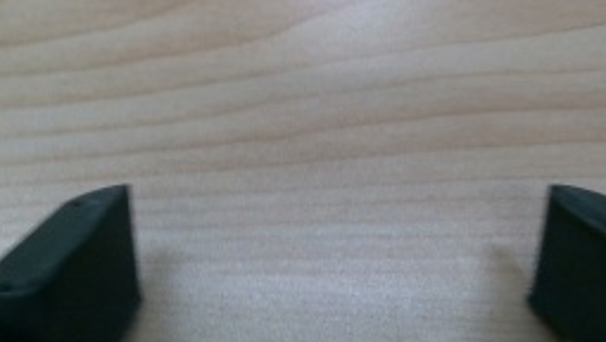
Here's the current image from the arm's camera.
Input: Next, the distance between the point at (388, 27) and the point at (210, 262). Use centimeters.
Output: 7.8 centimeters.
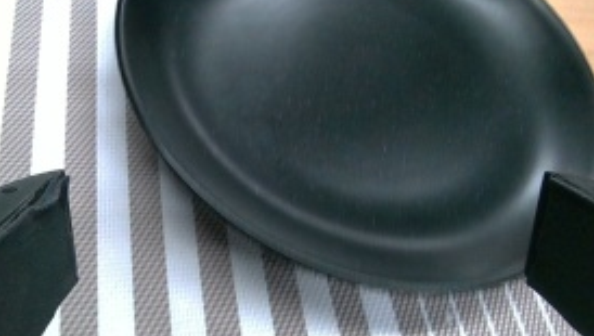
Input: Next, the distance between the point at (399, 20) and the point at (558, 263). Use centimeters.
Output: 18.1 centimeters.
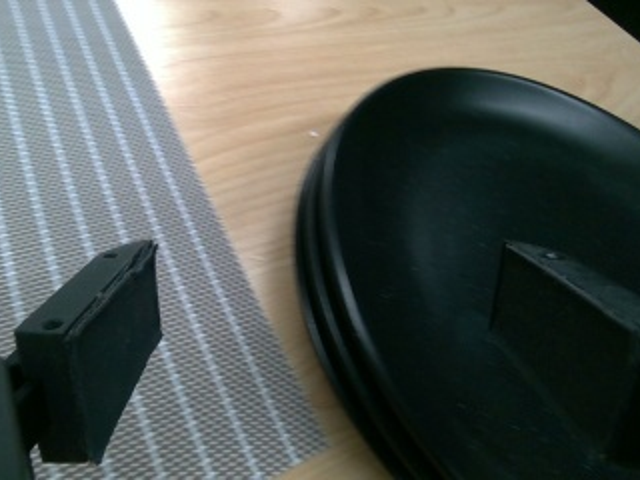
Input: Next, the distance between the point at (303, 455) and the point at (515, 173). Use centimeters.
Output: 16.0 centimeters.
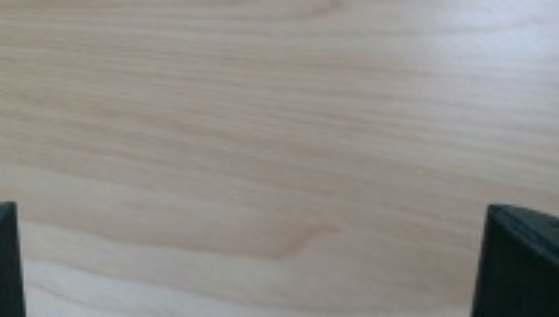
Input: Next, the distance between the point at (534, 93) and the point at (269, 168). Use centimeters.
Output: 8.3 centimeters.
